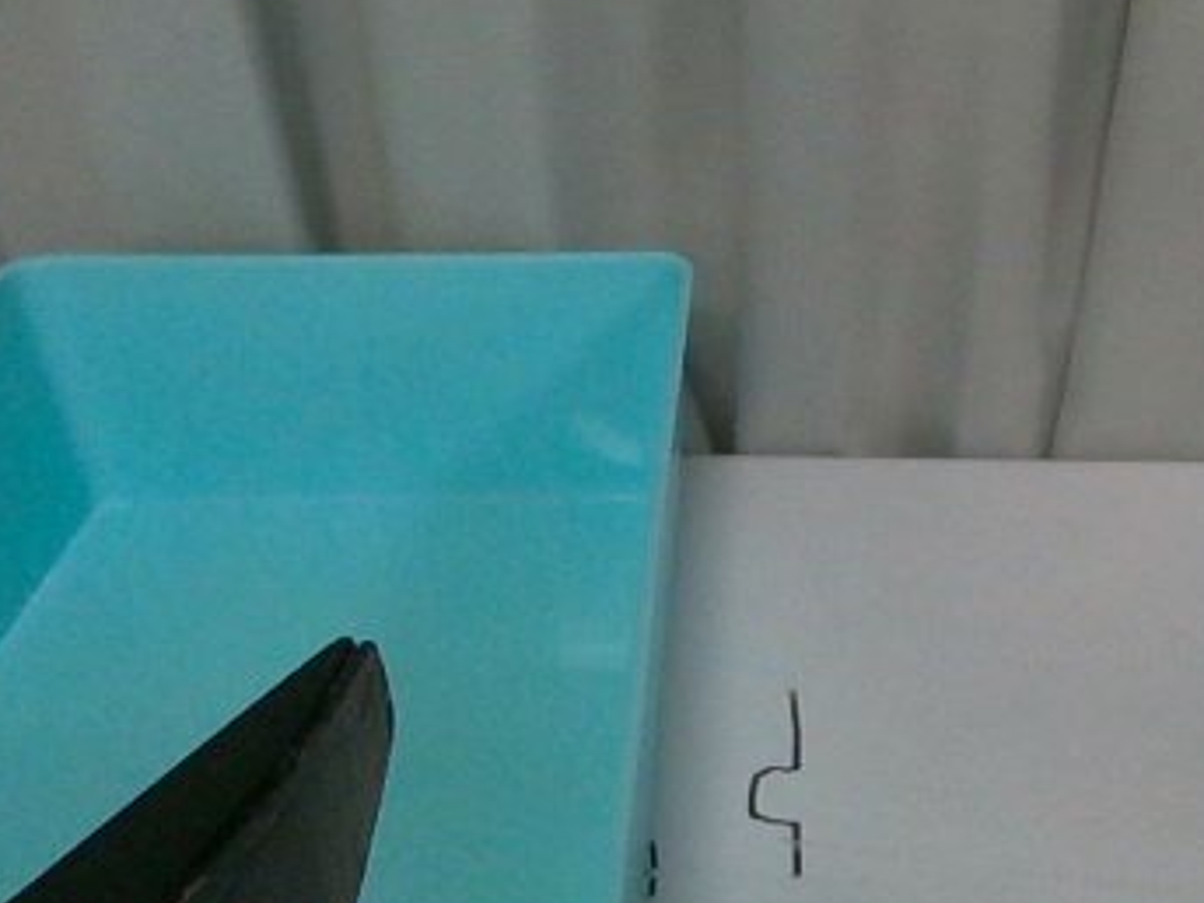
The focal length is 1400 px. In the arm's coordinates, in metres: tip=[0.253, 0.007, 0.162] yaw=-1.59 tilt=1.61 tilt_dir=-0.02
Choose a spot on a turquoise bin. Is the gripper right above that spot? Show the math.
Turquoise bin: at (208, 649)
Where the gripper would land: below the image
Error right in the image ≈ -0.202 m
Error up in the image ≈ 0.288 m
Image right, in the arm's axes = (cos(yaw), sin(yaw)) = (cos(-1.59), sin(-1.59)) = (-0.019, -1.000)
Image up, in the arm's axes = (-sin(yaw), cos(yaw)) = (1.000, -0.019)
Move = error right × image right + error up × image up = -0.202 × (-0.019, -1.000) + 0.288 × (1.000, -0.019) = (0.292, 0.197) m
New position = tip + move = (0.253, 0.007) + (0.292, 0.197) = (0.545, 0.204) m
Distance to move = √(0.292² + 0.197²) = 0.352 m
Lined up (within 0.02 m)? 0.352 ≥ 0.02, so no
